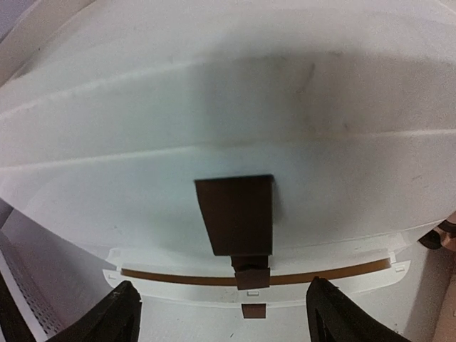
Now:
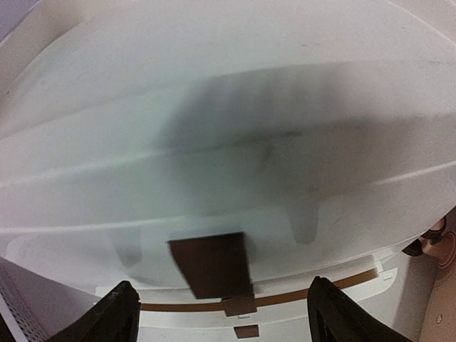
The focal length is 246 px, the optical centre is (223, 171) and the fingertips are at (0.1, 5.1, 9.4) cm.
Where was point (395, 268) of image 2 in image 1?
[408, 260]
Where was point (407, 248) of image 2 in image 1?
[424, 238]
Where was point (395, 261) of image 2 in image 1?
[408, 253]
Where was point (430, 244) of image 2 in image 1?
[449, 238]
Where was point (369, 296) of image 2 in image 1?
[382, 286]
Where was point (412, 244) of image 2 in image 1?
[429, 234]
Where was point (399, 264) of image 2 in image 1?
[412, 257]
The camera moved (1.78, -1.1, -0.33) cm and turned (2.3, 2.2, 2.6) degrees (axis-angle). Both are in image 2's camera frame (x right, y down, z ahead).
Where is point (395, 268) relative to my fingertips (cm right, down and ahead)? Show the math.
In image 1: (408, 260)
Lens distortion: too large to triangulate
Depth by eye ~ 22.2 cm
Right of the camera ~ 20.1 cm
Down from the camera ~ 11.2 cm
Offset = (right, down, depth) - fingertips = (20.1, 11.2, 22.2) - (0.1, 5.1, 9.4) = (20.0, 6.1, 12.8) cm
Between the fingers? no
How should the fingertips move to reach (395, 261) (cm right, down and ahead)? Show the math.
In image 1: (408, 253)
Lens distortion: too large to triangulate
Depth by eye ~ 22.7 cm
Right of the camera ~ 20.2 cm
Down from the camera ~ 10.5 cm
Offset = (right, down, depth) - fingertips = (20.2, 10.5, 22.7) - (0.1, 5.1, 9.4) = (20.1, 5.4, 13.3) cm
Between the fingers? no
